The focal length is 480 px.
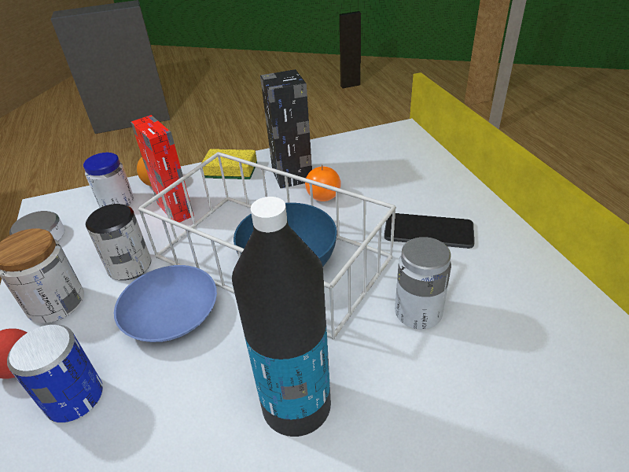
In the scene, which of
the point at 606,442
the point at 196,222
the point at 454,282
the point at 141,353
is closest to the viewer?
the point at 606,442

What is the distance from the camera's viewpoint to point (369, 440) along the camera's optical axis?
56.7 centimetres

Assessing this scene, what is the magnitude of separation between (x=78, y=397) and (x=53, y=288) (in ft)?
0.625

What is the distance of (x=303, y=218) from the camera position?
829mm

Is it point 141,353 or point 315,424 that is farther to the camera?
point 141,353

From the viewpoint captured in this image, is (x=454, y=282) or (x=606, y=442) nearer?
(x=606, y=442)

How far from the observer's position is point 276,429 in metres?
0.577

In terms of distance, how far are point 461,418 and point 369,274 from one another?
0.884 ft

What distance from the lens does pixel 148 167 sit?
0.890m

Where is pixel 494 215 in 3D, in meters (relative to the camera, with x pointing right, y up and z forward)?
(0.329, 0.037, 0.878)

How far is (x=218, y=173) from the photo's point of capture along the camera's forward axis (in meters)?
1.015

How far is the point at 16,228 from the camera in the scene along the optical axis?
2.849ft

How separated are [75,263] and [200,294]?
0.256m

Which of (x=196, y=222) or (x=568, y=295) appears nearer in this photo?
(x=568, y=295)

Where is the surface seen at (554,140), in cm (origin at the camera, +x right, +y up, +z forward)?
(131.9, 52.5, 263.2)

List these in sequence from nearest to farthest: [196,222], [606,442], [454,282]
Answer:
1. [606,442]
2. [454,282]
3. [196,222]

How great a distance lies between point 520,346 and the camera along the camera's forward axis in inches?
25.88

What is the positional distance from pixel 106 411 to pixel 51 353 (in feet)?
0.376

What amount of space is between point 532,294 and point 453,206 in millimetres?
240

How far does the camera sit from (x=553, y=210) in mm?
786

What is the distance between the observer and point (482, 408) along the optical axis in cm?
59.1

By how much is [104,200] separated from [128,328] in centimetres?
33.7

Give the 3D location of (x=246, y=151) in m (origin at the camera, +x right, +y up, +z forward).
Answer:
(-0.148, 0.184, 1.041)
